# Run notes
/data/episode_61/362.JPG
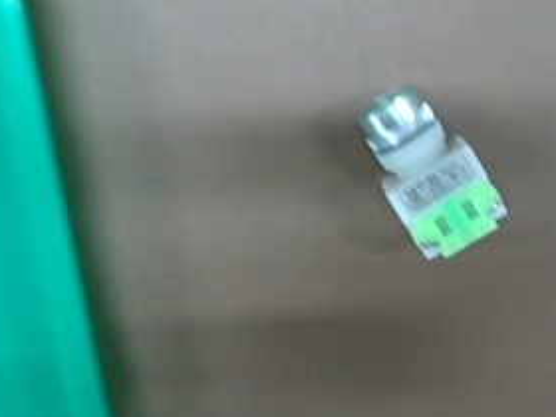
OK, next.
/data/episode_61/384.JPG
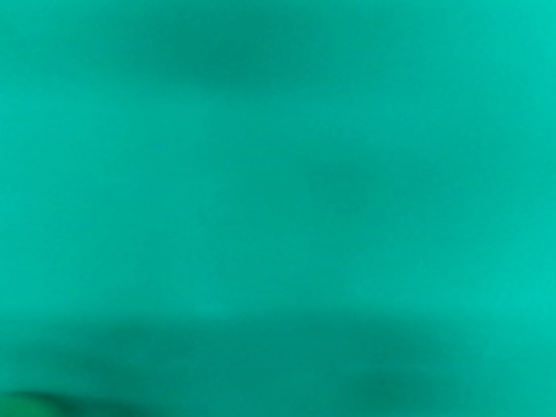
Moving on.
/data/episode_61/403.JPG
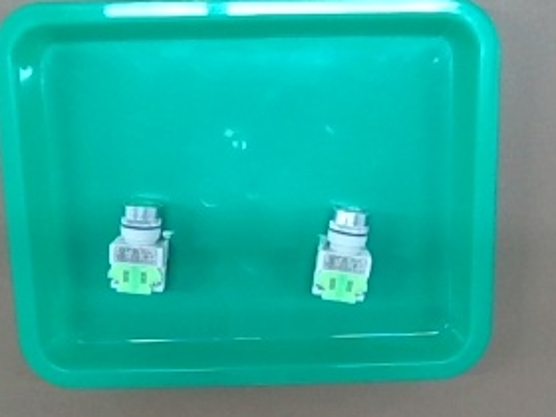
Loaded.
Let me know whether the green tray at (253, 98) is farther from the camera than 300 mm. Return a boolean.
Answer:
true
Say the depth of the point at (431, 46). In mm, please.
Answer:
Depth: 536 mm.
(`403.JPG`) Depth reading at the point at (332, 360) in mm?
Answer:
Approximately 548 mm.
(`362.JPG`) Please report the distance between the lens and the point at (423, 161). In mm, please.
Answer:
Looks like 294 mm.
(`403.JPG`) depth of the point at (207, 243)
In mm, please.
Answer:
Roughly 558 mm from the viewpoint.
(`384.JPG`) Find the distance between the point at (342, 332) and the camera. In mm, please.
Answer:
I'd say 211 mm.
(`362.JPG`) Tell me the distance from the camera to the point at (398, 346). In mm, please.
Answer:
337 mm.
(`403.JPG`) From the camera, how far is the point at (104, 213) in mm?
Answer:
About 554 mm.
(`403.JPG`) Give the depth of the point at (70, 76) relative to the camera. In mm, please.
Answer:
Depth: 537 mm.
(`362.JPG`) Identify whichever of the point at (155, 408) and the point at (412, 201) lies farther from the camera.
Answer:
The point at (155, 408), it's more distant.
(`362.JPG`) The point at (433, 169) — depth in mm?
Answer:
Maybe 291 mm.
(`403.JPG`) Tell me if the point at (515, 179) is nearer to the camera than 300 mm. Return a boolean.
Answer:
false
